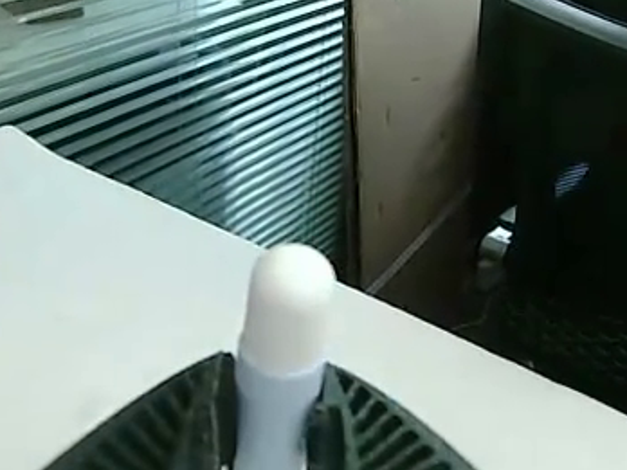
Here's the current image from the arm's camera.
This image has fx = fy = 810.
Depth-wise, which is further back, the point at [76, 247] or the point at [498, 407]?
the point at [76, 247]
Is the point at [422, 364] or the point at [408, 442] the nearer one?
the point at [408, 442]
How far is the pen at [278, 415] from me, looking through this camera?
134 mm
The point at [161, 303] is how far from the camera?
575 mm
